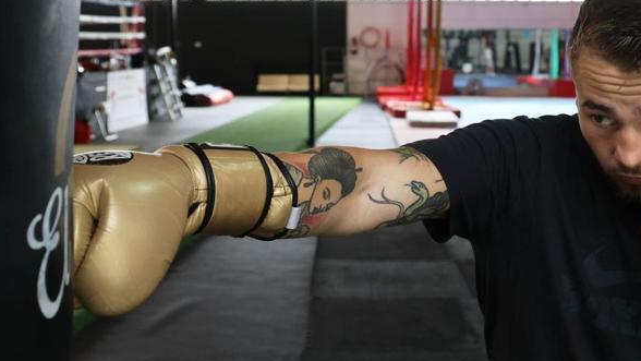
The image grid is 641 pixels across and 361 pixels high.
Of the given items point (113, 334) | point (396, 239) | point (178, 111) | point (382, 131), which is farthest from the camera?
point (178, 111)

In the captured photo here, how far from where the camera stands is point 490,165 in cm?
135

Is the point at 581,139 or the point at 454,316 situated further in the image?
the point at 454,316

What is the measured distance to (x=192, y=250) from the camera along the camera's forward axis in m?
5.48

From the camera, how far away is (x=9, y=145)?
0.68m

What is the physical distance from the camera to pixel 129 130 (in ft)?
38.3

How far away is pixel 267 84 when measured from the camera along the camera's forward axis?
1995 centimetres

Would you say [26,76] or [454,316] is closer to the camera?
[26,76]

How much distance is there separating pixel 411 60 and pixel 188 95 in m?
4.34

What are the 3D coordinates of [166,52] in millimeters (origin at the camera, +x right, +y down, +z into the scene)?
(-2125, -1758, 13440)

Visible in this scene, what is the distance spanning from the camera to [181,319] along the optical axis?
13.2ft

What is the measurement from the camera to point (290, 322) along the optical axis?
4030 mm

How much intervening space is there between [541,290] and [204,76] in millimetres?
19362

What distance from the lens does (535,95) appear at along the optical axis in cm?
1853

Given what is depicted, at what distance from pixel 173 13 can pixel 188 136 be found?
129 inches

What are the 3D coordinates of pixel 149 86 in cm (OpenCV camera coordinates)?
(-226, -124, 1294)

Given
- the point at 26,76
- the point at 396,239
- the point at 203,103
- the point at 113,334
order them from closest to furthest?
the point at 26,76 < the point at 113,334 < the point at 396,239 < the point at 203,103

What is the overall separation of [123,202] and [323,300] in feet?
11.7

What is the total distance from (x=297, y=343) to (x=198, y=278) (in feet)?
3.73

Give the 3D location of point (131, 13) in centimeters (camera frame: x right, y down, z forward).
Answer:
(-337, -298, 1743)

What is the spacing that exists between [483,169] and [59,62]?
0.73 meters

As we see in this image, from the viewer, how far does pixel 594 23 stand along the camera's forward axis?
1254 mm

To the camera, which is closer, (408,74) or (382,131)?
(382,131)
